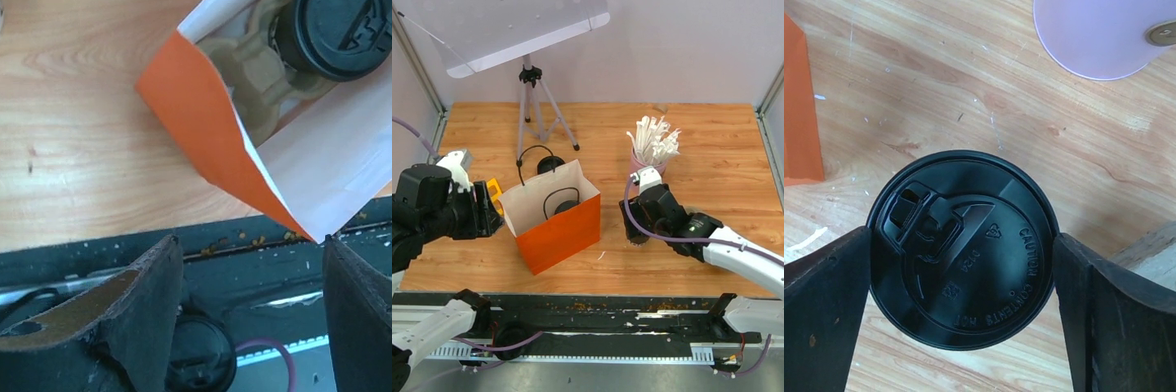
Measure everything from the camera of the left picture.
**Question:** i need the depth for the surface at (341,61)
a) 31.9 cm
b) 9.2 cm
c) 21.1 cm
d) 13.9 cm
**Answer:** a)

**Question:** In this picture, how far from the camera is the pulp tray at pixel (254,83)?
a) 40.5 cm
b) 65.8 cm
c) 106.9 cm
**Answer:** a)

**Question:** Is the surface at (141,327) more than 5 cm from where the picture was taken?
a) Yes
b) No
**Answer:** a)

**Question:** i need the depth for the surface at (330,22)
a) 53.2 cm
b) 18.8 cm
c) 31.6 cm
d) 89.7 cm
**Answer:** c)

